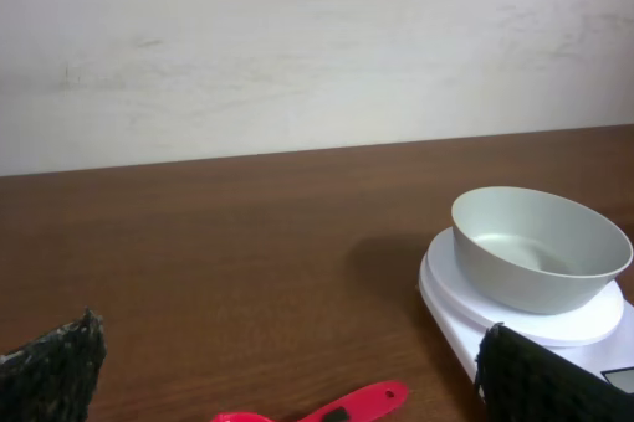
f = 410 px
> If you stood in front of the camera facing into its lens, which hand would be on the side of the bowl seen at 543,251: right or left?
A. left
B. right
A.
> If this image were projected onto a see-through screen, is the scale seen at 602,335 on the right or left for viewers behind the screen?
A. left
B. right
A.
